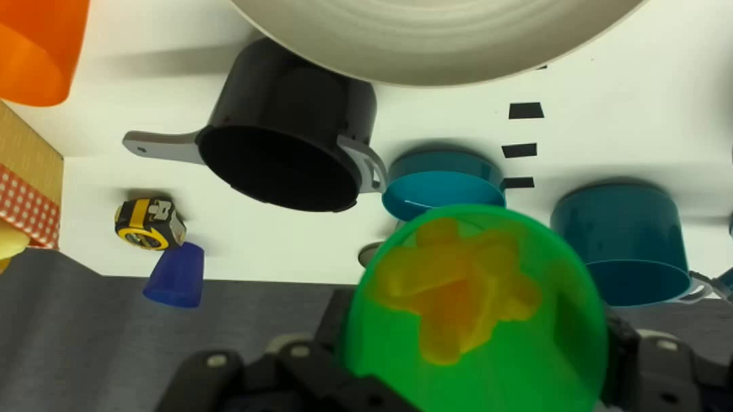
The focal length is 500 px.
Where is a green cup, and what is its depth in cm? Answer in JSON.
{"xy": [506, 358], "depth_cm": 16.1}
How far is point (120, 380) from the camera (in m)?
1.068
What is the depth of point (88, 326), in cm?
113.8
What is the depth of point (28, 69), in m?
0.305
